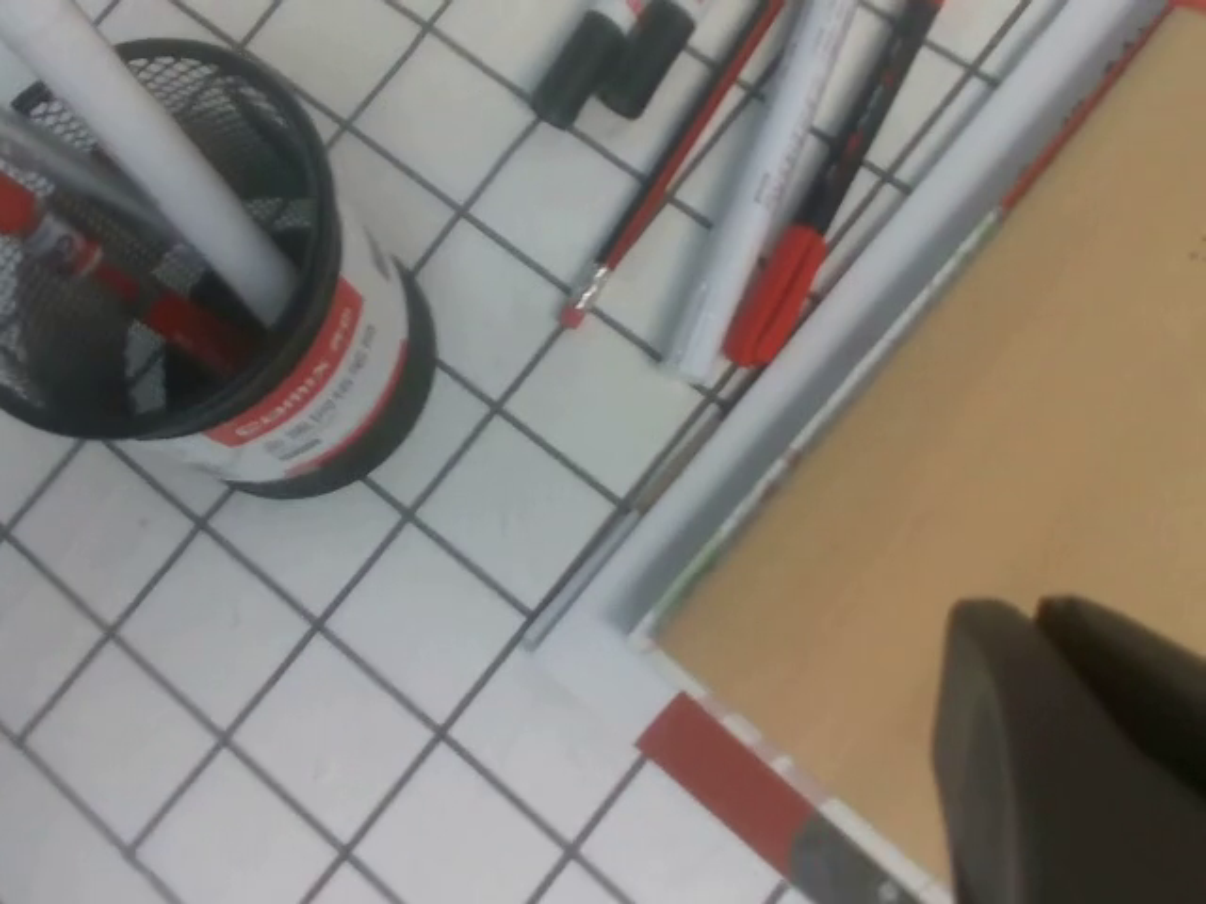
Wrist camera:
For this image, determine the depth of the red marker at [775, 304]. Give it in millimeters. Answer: Approx. 316 millimetres.
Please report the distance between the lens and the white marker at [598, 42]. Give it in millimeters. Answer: Approx. 336 millimetres.
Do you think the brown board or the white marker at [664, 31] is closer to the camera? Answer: The brown board.
